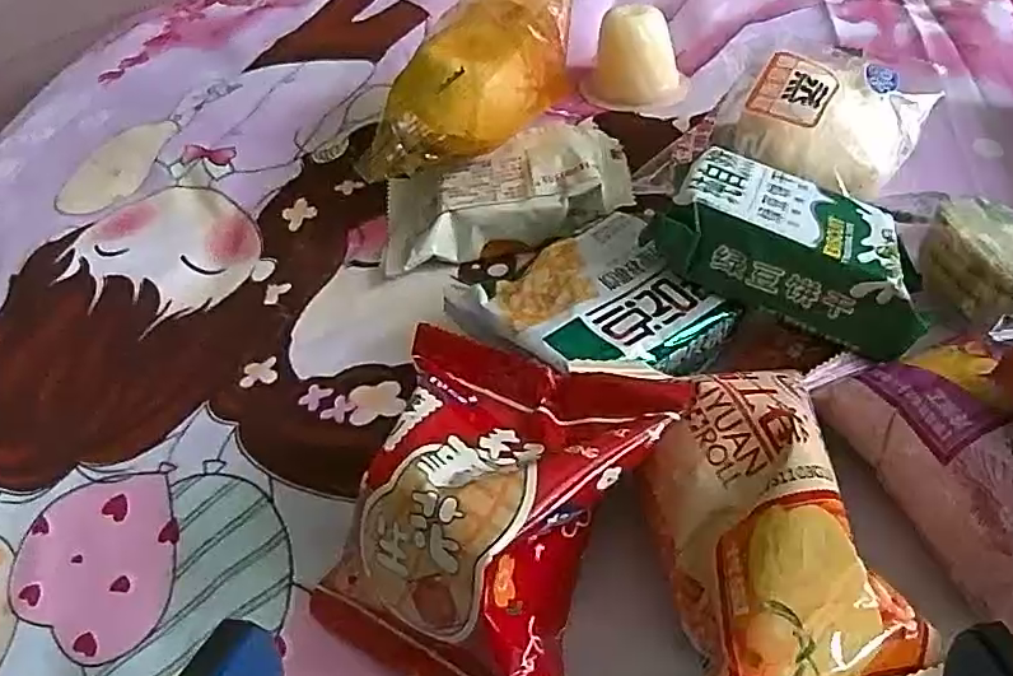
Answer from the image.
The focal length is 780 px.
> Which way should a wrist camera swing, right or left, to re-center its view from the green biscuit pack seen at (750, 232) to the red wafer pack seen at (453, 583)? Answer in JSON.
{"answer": "left"}
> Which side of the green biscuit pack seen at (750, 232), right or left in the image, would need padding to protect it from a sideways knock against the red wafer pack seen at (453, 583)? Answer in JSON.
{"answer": "left"}
